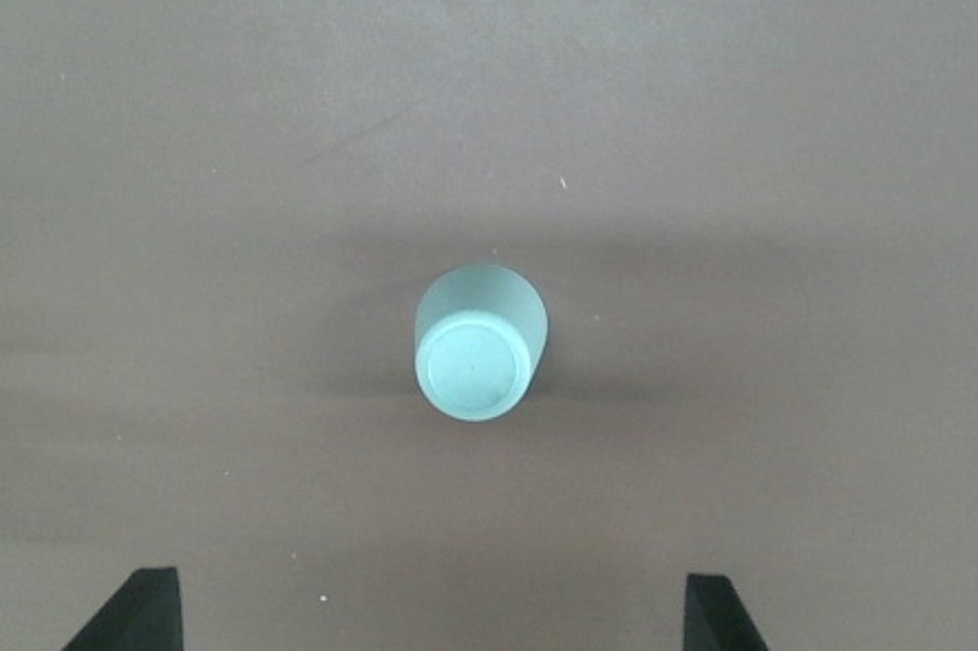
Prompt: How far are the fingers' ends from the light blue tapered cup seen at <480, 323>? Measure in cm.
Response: 25 centimeters.

